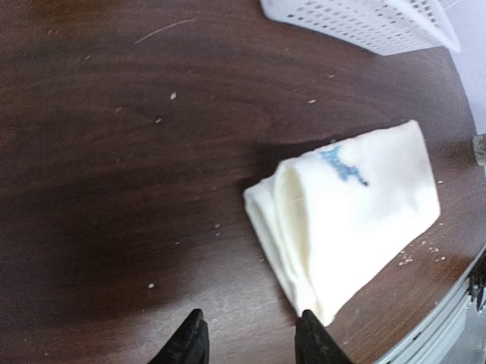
Operator: Estimate the sideways and vertical offset of the towel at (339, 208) from the gripper's line of sight. Roughly is fine.
Robot: right 64 mm, up 1 mm
Operator: How far is it, along the gripper's heading, from the fingertips to the towel? Roughly is fine.
Robot: roughly 94 mm
